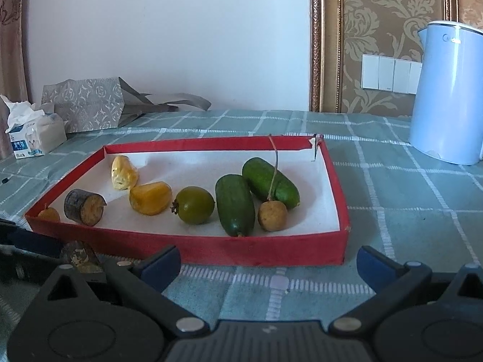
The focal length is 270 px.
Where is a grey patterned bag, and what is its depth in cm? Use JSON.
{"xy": [100, 103], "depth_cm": 51.6}
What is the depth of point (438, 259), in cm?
19.2
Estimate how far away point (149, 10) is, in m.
0.673
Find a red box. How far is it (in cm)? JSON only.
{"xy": [323, 247], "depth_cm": 18.1}
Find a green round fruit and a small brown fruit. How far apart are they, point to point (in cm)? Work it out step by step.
Green round fruit: at (193, 205), depth ~ 23.0 cm
Small brown fruit: at (271, 216), depth ~ 22.1 cm
Gap across the image ~ 6.9 cm
Depth gap = 23.0 - 22.1 = 0.9 cm
Distance = sqrt(gap across the image**2 + depth gap**2) = sqrt(6.9**2 + 0.9**2) = 7.0 cm
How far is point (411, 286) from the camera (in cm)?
7.0
